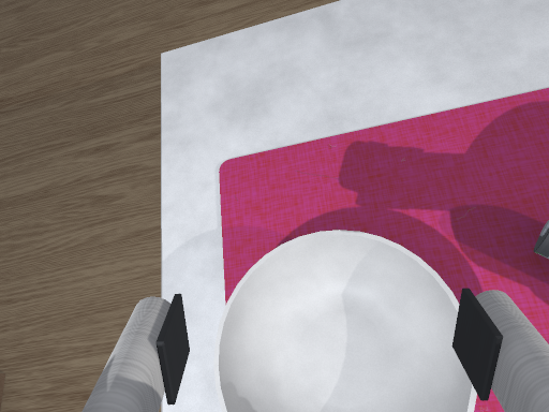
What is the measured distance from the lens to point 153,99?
1.670 meters

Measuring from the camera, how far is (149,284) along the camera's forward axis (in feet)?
4.429

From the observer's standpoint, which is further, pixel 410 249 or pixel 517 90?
pixel 517 90

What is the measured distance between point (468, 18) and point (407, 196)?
17.5cm

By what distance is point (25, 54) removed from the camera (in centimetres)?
199.4

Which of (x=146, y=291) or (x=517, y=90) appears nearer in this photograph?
(x=517, y=90)

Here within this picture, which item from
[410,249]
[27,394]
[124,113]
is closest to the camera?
[410,249]

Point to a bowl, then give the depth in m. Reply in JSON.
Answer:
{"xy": [340, 332], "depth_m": 0.276}

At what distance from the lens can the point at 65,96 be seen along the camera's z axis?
1.806 meters

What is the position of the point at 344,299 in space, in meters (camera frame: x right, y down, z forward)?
(0.048, 0.064, 0.283)

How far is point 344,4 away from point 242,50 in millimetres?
106

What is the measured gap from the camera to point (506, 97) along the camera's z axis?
31.7cm

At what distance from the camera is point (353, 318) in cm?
27.8

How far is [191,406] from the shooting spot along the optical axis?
11.31 inches

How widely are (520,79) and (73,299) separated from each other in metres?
1.437

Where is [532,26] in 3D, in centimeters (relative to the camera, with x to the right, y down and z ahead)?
(20.9, -14.5, 33.9)

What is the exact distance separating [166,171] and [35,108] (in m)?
1.772

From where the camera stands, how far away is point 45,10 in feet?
6.876
